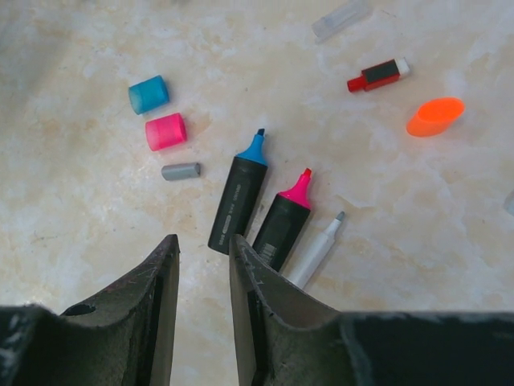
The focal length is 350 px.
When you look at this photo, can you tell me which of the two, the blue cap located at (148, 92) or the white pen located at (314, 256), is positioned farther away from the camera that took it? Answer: The blue cap is deeper.
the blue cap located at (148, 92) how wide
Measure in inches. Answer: Probably around 0.9 inches.
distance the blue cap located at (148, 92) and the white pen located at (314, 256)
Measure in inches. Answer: About 7.5 inches.
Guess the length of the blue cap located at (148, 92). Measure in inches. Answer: Estimated 1.4 inches.
